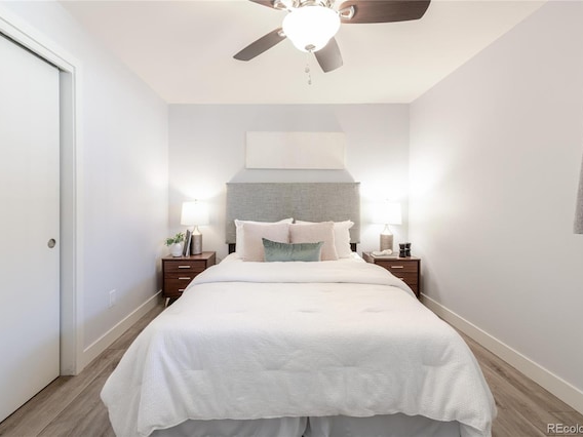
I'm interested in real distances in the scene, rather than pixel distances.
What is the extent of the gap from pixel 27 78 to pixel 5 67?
0.46 feet

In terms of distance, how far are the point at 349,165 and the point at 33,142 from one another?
3074 mm

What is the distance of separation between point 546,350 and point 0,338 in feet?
10.8

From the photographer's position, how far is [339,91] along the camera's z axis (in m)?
3.31

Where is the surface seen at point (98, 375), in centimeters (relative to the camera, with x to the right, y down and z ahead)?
(-134, 109, 199)

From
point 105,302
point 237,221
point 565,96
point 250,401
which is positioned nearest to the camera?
point 250,401

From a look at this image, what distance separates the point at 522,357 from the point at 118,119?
372 centimetres

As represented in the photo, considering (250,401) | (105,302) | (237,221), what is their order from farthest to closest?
(237,221)
(105,302)
(250,401)

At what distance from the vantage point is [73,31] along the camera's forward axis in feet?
6.63

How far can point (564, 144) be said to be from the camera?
6.05 feet

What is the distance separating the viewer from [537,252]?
204cm

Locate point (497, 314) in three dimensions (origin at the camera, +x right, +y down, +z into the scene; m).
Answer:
(1.65, 0.77, 2.39)

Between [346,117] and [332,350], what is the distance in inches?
122

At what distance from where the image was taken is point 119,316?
2611mm

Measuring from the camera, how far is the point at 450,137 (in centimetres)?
298

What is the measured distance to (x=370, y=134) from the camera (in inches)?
148

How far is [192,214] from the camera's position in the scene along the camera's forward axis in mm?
3420

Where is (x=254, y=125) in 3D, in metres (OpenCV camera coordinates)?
(-0.48, -1.18, 3.70)

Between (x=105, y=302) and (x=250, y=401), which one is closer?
(x=250, y=401)

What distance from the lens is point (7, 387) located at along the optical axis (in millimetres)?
1589

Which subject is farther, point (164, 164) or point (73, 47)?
point (164, 164)

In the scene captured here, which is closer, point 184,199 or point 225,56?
point 225,56

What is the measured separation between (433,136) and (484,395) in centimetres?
269
